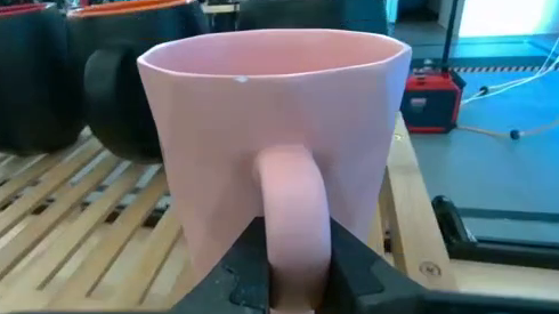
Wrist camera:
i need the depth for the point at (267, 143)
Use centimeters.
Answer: 9.6 centimeters.
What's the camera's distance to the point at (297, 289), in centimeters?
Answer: 8.1 centimeters.
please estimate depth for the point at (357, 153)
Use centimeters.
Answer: 10.8 centimeters.
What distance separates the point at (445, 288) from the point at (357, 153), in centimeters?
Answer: 9.1 centimeters.
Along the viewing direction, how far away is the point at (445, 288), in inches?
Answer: 6.3 inches.
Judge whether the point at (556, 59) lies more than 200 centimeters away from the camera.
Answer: Yes.
